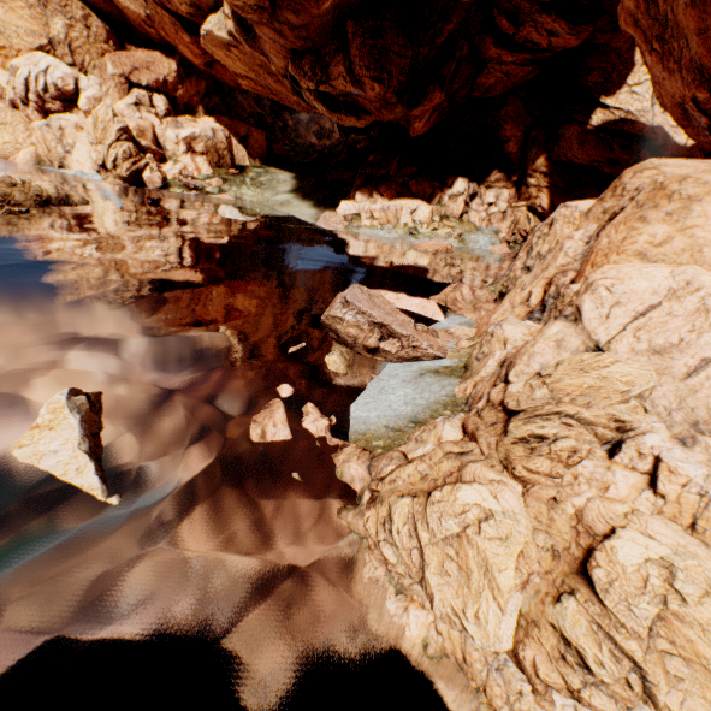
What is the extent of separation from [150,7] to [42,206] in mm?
35817

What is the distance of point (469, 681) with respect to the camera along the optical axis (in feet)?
20.4

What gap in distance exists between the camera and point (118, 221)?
29606 mm

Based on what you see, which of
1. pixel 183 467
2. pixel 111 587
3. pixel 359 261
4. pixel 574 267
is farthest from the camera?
pixel 359 261

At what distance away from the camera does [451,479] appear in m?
7.37

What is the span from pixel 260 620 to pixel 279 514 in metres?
2.12

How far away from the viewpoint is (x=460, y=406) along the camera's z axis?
38.7 feet

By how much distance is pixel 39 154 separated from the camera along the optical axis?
5046cm

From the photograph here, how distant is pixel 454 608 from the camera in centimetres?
614

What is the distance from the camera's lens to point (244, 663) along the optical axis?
235 inches

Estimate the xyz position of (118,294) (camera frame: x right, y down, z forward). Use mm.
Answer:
(-10912, -2840, 17444)

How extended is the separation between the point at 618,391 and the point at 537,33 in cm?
3938

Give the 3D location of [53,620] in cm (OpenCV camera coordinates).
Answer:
(-473, 413, 604)

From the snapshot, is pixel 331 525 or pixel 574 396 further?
pixel 331 525

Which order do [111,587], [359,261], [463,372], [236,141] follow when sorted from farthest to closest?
1. [236,141]
2. [359,261]
3. [463,372]
4. [111,587]

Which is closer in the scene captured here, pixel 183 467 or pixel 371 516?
pixel 371 516

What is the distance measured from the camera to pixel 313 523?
8310mm

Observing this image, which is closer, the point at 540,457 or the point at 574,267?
the point at 540,457

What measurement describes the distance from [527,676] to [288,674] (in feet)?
11.4

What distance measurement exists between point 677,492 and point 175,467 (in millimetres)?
9778

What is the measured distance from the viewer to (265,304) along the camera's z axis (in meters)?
18.8

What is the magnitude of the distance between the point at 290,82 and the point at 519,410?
1754 inches

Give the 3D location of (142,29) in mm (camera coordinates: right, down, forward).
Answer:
(-30508, -46703, 53416)
